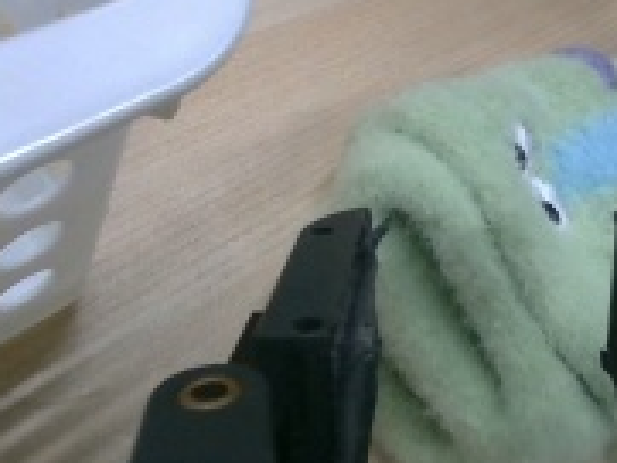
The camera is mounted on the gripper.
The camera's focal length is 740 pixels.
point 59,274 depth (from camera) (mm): 119
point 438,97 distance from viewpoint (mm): 124
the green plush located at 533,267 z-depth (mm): 113
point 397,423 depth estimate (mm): 134
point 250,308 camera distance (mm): 149
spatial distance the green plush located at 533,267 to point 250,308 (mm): 59
